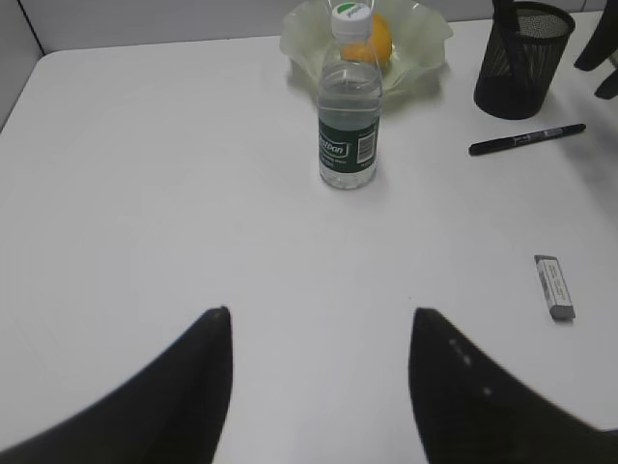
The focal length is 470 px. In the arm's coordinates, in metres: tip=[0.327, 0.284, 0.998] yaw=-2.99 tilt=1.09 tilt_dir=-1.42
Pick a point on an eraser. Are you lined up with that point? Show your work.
Eraser: pixel (550, 273)
Where the gripper would land if lowered straight down: below the picture
Gap right in the picture ≈ 0.197 m
Gap up in the picture ≈ 0.176 m
Picture right, in the arm's axes = (cos(yaw), sin(yaw)) = (cos(-2.99), sin(-2.99)) = (-0.989, -0.151)
Picture up, in the arm's axes = (-sin(yaw), cos(yaw)) = (0.151, -0.989)
Move = gap right · picture right + gap up · picture up = 0.197 · (-0.989, -0.151) + 0.176 · (0.151, -0.989) = (-0.168, -0.204) m
Target = tip + move = (0.327, 0.284) + (-0.168, -0.204) = (0.159, 0.080) m
Length of the move = √((-0.168)² + (-0.204)²) = 0.264 m
Lined up (within 0.02 m)? 0.264 ≥ 0.02, so no
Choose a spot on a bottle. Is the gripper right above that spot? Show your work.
Bottle: pixel (351, 79)
Where the gripper would land if lowered straight down: below the picture
Gap right in the picture ≈ 0.030 m
Gap up in the picture ≈ 0.296 m
Picture right, in the arm's axes = (cos(yaw), sin(yaw)) = (cos(-2.99), sin(-2.99)) = (-0.989, -0.151)
Picture up, in the arm's axes = (-sin(yaw), cos(yaw)) = (0.151, -0.989)
Move = gap right · picture right + gap up · picture up = 0.030 · (-0.989, -0.151) + 0.296 · (0.151, -0.989) = (0.015, -0.297) m
Target = tip + move = (0.327, 0.284) + (0.015, -0.297) = (0.342, -0.013) m
Length of the move = √(0.015² + (-0.297)²) = 0.297 m
Lined up (within 0.02 m)? 0.297 ≥ 0.02, so no
